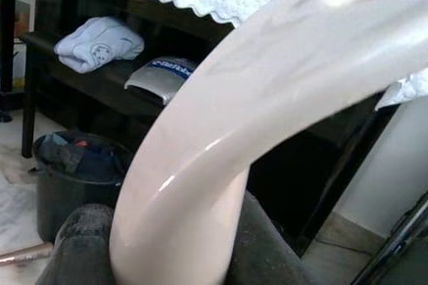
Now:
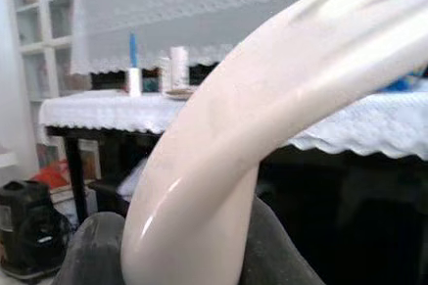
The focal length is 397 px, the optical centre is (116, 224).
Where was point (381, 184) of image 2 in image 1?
hidden
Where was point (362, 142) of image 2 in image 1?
hidden
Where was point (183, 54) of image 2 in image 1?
out of view
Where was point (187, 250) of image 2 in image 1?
moved
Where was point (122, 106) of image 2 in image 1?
out of view
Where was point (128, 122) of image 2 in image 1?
out of view
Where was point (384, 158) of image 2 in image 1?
hidden
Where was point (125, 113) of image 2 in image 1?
out of view
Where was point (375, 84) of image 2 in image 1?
on the gripper
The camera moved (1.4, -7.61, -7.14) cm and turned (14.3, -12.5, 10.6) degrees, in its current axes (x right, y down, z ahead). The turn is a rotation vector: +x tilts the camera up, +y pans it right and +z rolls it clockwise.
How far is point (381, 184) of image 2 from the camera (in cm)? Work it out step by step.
Match in image 1: hidden, so can't triangulate
Estimated depth ≈ 92.7 cm
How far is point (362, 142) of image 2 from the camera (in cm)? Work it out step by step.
Match in image 1: hidden, so can't triangulate
Estimated depth ≈ 85.4 cm
